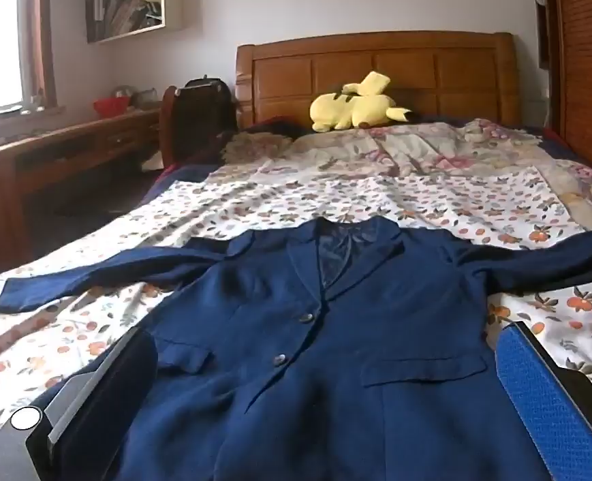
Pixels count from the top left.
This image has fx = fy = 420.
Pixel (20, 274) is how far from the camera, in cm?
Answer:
Around 80 cm
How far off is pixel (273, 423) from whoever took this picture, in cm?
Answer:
Around 35 cm
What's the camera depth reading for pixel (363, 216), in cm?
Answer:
Around 97 cm
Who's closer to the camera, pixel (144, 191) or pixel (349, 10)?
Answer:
Pixel (144, 191)
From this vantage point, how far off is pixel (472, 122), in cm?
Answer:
Around 174 cm
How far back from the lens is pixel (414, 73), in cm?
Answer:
Around 193 cm
